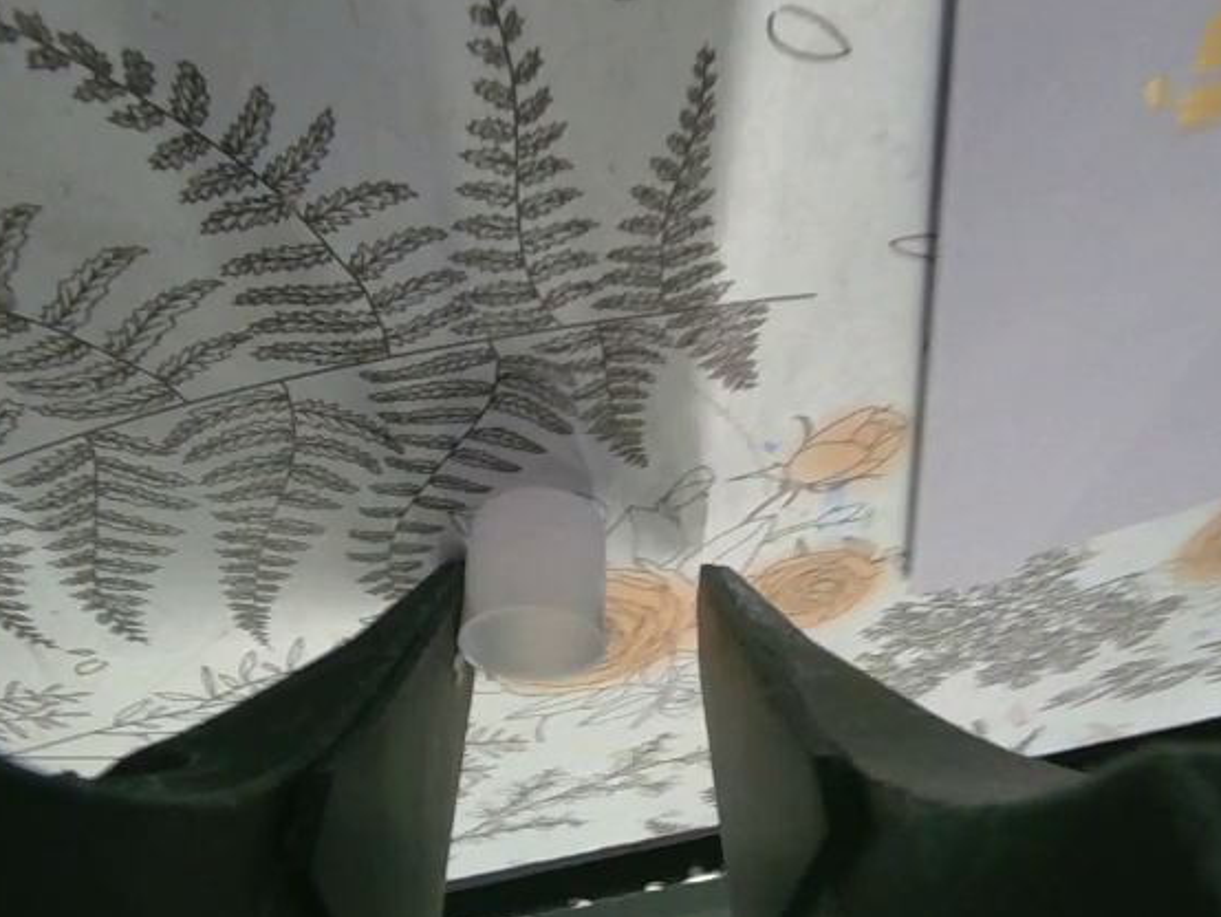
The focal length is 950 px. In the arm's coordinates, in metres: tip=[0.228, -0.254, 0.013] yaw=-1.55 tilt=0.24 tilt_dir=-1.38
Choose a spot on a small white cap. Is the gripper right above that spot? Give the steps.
Small white cap: at (532, 638)
Where the gripper would land: (573, 560)
Offset right in the image ~ -0.010 m
Offset up in the image ~ 0.012 m, after correcting for the viewing angle (in raw pixels, the point is below the landing spot)
Image right, in the arm's axes = (cos(yaw), sin(yaw)) = (cos(-1.55), sin(-1.55)) = (0.021, -1.000)
Image up, in the arm's axes = (-sin(yaw), cos(yaw)) = (1.000, 0.021)
Move = offset right * image right + offset up * image up = -0.010 * (0.021, -1.000) + 0.012 * (1.000, 0.021) = (0.012, 0.010) m
Goal = tip + move = (0.228, -0.254) + (0.012, 0.010) = (0.240, -0.244) m
Distance to move = sqrt(0.012**2 + 0.010**2) = 0.016 m
Lined up (within 0.02 m)? 0.016 < 0.02, so yes
